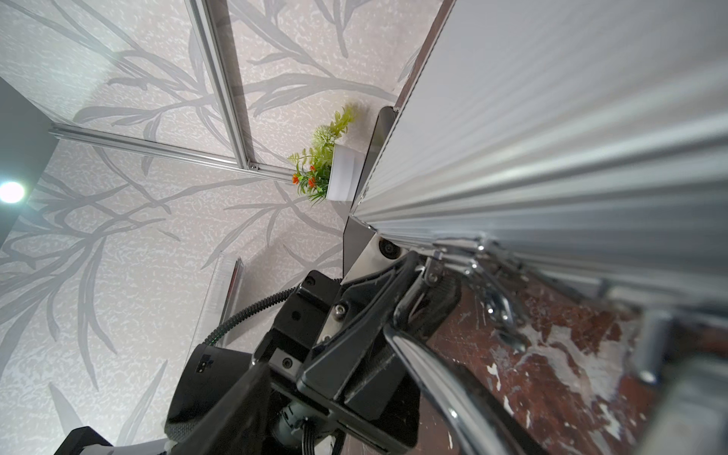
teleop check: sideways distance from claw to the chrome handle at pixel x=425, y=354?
right by 2.4 cm
